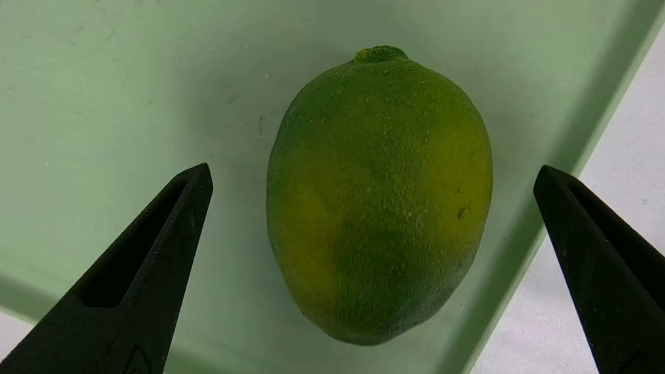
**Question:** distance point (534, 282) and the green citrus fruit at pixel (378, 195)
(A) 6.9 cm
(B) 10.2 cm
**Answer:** B

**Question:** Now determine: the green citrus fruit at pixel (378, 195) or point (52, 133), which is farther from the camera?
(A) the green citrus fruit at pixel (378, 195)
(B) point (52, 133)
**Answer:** B

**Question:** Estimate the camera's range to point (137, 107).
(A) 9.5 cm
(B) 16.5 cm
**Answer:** B

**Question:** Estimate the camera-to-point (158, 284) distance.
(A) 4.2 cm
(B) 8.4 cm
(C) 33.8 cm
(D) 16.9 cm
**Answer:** B

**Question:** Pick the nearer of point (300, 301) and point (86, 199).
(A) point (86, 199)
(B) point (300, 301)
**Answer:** B

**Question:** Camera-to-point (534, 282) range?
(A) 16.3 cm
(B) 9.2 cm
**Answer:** A

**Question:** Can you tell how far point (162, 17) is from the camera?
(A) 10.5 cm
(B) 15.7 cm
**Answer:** B

